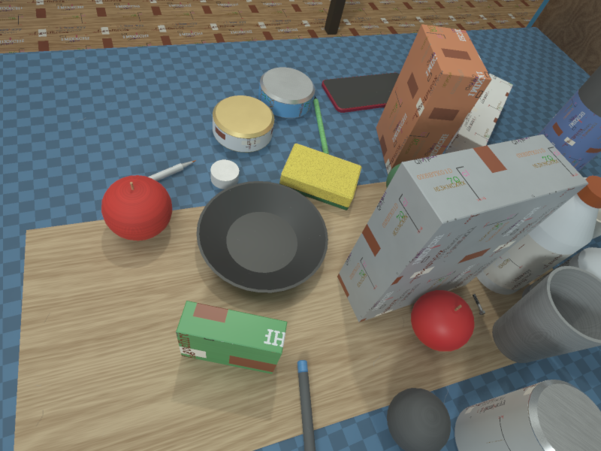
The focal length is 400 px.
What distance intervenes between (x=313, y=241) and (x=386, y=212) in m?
0.15

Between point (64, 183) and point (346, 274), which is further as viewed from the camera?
point (64, 183)

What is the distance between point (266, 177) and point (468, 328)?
0.31 m

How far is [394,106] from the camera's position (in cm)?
56.2

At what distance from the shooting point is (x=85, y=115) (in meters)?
0.54

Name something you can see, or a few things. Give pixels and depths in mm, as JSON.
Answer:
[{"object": "cup", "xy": [543, 322], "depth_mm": 380}, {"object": "cap", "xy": [224, 174], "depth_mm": 505}, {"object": "can", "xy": [243, 123], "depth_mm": 535}, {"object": "bottle", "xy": [547, 242], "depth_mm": 408}]

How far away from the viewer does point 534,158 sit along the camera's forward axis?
337 millimetres

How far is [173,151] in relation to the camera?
1.746ft

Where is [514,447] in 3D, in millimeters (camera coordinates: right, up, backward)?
(169, -175, -313)

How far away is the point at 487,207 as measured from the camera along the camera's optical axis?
295 mm

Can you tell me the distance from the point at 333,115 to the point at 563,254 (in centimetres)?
37.3

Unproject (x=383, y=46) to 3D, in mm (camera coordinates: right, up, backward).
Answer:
(162, 350, -773)

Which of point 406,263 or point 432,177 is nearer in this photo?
point 432,177

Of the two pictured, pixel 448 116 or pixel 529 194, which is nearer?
pixel 529 194

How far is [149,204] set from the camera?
0.41 meters

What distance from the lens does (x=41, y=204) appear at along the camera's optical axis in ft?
1.49

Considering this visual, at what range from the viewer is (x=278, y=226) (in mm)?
489

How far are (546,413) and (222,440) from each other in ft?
0.87
